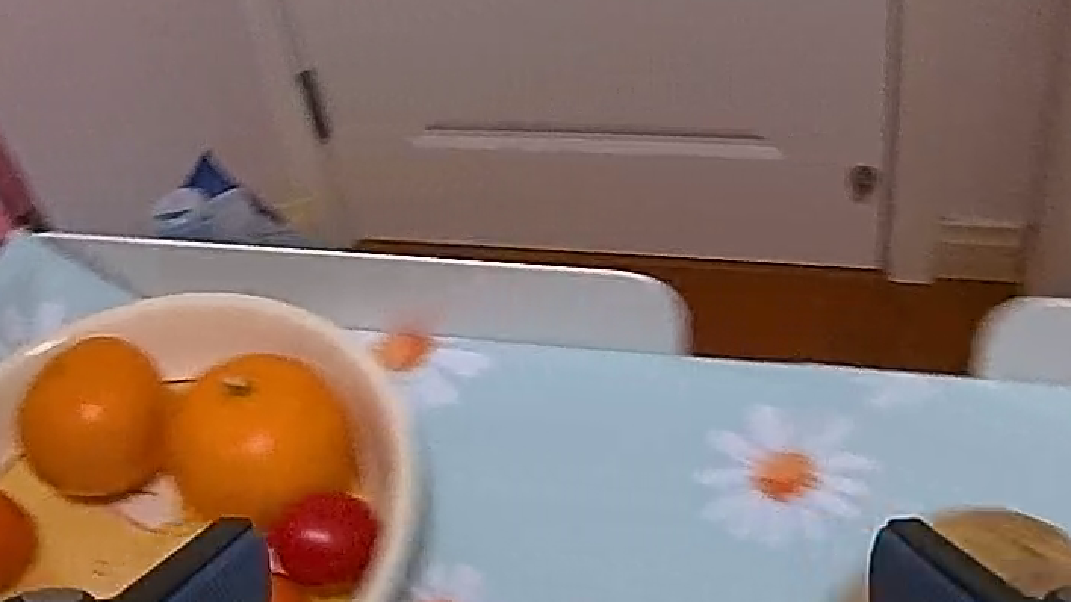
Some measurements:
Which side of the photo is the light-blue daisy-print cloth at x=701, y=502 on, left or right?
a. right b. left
a. right
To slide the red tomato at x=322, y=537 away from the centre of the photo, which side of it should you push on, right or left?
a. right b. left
a. right
